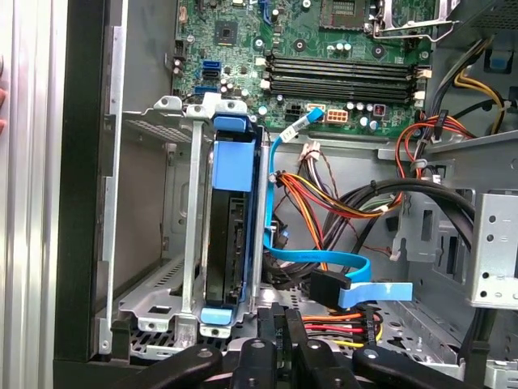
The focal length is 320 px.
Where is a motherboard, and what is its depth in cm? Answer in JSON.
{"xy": [290, 57], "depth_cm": 30.0}
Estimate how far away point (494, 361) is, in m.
0.171
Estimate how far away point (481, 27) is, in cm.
27.0
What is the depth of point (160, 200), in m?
0.313
